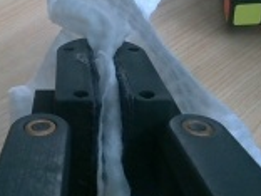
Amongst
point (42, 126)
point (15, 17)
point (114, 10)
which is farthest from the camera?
point (15, 17)

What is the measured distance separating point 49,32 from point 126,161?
0.141 meters

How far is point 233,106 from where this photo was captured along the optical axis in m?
0.207

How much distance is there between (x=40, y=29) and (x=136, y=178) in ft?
0.477

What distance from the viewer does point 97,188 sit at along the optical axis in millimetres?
87

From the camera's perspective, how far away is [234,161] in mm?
67

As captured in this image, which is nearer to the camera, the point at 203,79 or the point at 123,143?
the point at 123,143

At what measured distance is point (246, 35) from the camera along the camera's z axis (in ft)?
0.780

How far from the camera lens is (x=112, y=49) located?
10.3cm

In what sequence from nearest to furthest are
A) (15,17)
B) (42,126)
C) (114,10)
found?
1. (42,126)
2. (114,10)
3. (15,17)

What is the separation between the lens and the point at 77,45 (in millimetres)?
104

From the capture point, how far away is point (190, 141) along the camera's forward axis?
0.071 metres

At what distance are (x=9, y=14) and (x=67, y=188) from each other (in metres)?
0.174

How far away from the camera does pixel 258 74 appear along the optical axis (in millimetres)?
223

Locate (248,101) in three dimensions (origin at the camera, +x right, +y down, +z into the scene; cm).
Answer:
(6.2, 0.1, 21.1)

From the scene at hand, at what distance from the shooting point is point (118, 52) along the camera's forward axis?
103mm

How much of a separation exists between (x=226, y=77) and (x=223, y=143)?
5.91 inches

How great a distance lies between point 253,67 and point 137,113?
0.161m

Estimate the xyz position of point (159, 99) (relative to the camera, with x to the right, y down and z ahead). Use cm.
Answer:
(0.6, 0.0, 8.1)

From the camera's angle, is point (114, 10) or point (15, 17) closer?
point (114, 10)

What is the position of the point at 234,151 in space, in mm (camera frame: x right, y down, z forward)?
(18, 9, 70)

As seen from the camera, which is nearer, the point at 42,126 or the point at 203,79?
the point at 42,126

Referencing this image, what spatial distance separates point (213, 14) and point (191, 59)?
4.4 cm
